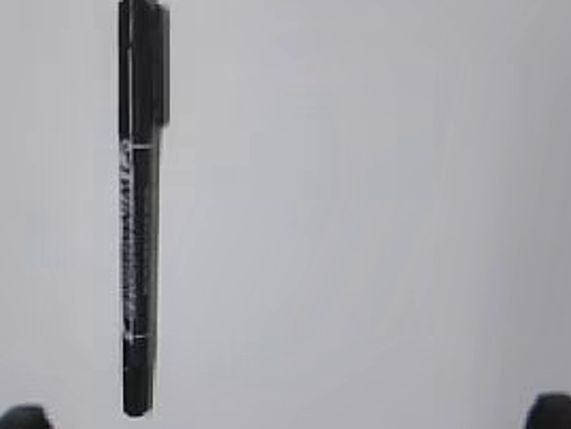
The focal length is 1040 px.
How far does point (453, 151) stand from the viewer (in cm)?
32.4

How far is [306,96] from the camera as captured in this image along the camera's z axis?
32.9 cm

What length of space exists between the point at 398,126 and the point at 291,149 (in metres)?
0.034

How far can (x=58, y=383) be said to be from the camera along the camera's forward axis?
0.350 m

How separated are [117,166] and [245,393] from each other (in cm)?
8.5

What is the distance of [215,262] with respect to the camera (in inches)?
13.30

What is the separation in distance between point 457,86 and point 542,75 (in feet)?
0.084

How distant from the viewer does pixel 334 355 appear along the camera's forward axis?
33.5 centimetres

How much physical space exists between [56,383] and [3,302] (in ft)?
0.106

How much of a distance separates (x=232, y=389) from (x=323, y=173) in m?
0.078

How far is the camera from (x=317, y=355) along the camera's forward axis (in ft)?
1.102

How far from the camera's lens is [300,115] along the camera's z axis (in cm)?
32.9

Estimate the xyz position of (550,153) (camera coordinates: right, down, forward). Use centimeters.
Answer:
(8.1, -1.8, 31.9)

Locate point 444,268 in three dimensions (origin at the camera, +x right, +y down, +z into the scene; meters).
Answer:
(0.050, 0.017, 0.327)

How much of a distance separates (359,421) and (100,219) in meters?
0.107

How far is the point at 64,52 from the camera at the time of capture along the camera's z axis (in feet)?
1.111

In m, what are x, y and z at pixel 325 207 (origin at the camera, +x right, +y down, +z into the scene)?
(0.013, -0.002, 0.331)

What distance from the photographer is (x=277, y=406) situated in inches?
13.37
